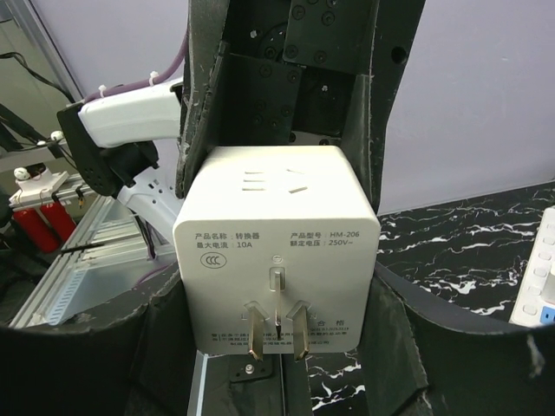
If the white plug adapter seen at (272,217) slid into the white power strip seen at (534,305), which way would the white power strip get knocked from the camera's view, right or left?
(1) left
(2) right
2
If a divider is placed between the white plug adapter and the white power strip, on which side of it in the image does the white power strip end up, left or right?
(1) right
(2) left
1
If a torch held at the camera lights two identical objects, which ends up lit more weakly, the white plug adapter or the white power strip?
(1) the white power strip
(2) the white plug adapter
1
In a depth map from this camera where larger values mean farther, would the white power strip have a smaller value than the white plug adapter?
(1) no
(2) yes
1
